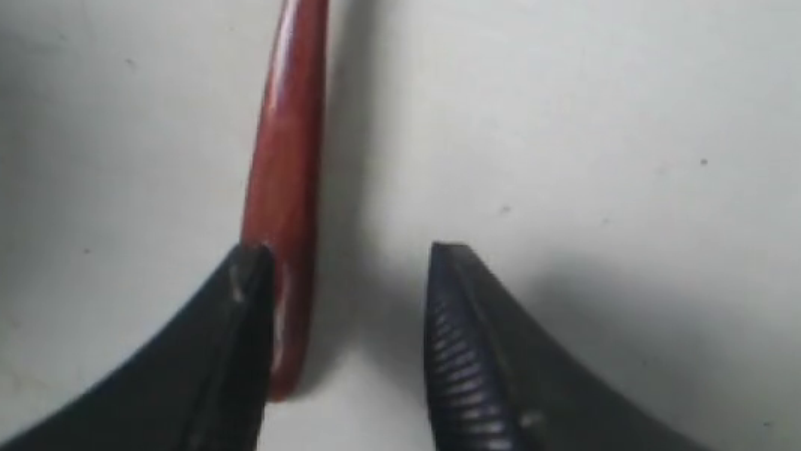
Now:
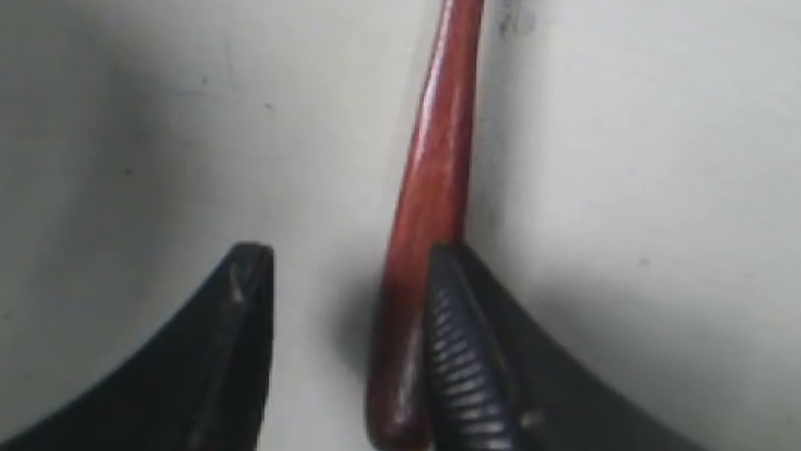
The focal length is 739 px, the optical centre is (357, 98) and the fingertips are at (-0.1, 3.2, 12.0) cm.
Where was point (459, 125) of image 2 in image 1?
[310, 79]
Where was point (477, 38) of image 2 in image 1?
out of view
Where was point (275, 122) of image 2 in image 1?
[136, 77]
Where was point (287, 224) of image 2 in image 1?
[149, 181]
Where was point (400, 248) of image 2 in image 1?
[256, 201]
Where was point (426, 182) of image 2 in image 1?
[277, 135]
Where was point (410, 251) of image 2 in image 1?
[264, 203]
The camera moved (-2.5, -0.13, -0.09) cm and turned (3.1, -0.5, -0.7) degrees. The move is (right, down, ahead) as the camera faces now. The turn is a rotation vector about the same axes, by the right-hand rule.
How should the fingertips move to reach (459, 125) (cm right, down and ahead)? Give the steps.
In image 1: (310, 79)
Lens distortion: small
Corrected for the turn = (310, 79) rotated by (-3.1, 0.5, 0.7) degrees = (316, 118)
Parallax in x = 316 − 459 = -143 px
Pixels from centre = 316 − 357 = -41 px
Depth = (focal length × move right − pixels from centre × move ahead) / parallax = (739 × (-2.5) − (-41) × (-0.09)) / (-143) = (-1847.5 − 3.69) / (-143) = -1851.19 / (-143) = 12.9 cm
Right of the camera = (x − centre x) × depth / focal length = (459 − 357) × 12.9 / 739 = 1.8 cm
Down from the camera = (y − centre y) × depth / focal length = (125 − 98) × 12.9 / 739 = 0.5 cm
Offset = (right, down, depth) − fingertips = (1.8, 0.5, 12.9) − (-0.1, 3.2, 12.0) = (1.9, -2.7, 0.9) cm
Between the fingers? no
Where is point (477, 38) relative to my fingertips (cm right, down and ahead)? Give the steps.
In image 1: out of view, so can't triangulate
Estimated depth ≈ 13.1 cm
Right of the camera = (x − centre x) × depth / focal length = (477 − 357) × 13.1 / 739 = 2.1 cm
Down from the camera = (y − centre y) × depth / focal length = (38 − 98) × 13.1 / 739 = -1.1 cm
Offset = (right, down, depth) − fingertips = (2.1, -1.1, 13.1) − (-0.1, 3.2, 12.0) = (2.2, -4.3, 1.1) cm
Between the fingers? no
